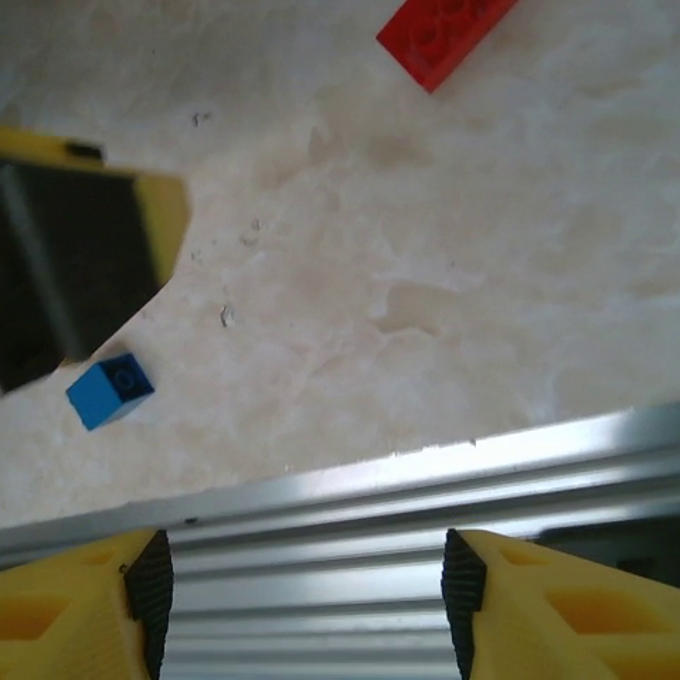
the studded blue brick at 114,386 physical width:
4.9 cm
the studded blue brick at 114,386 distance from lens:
35.1 cm
